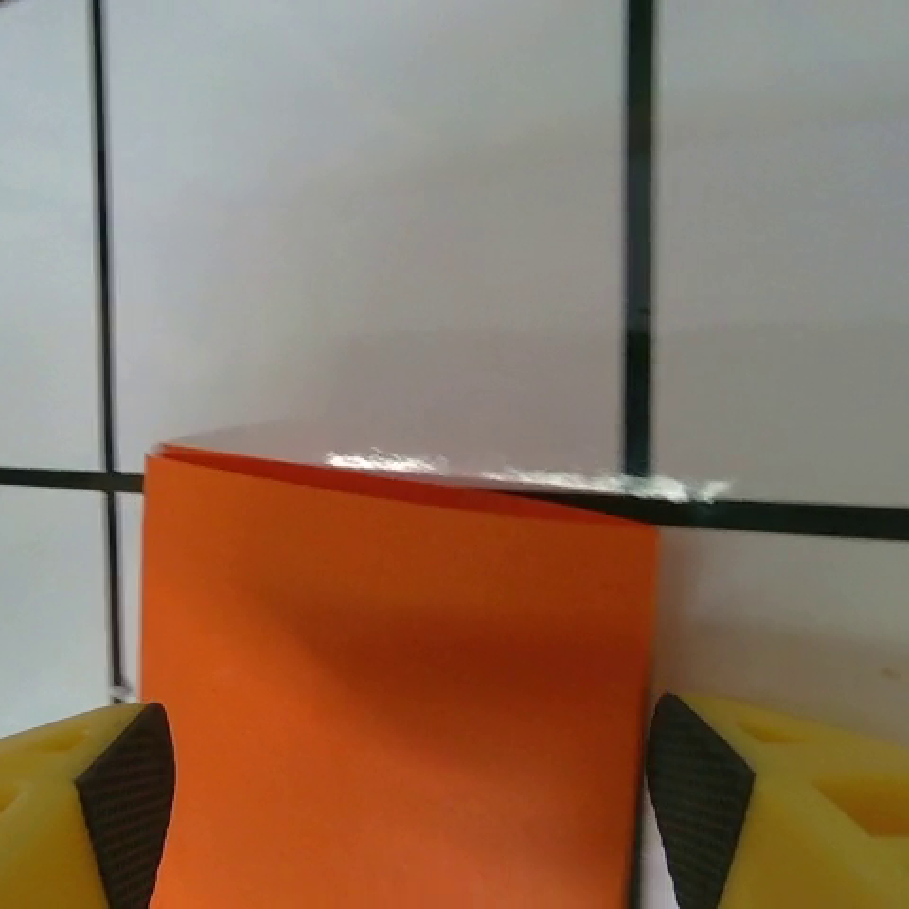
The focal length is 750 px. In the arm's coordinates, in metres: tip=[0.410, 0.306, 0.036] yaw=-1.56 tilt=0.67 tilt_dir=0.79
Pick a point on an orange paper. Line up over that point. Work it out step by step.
Orange paper: at (396, 667)
Going straight down, the gripper lands at: (467, 698)
Gap right in the image ≈ -0.012 m
Gap up in the image ≈ 0.003 m
Image right, in the arm's axes = (cos(yaw), sin(yaw)) = (cos(-1.56), sin(-1.56)) = (0.011, -1.000)
Image up, in the arm's axes = (-sin(yaw), cos(yaw)) = (1.000, 0.011)
Move = gap right × image right + gap up × image up = -0.012 × (0.011, -1.000) + 0.003 × (1.000, 0.011) = (0.003, 0.012) m
Target = tip + move = (0.410, 0.306) + (0.003, 0.012) = (0.413, 0.318) m
Length of the move = √(0.003² + 0.012²) = 0.012 m
Already lined up (within 0.02 m)? 0.012 < 0.02, so yes
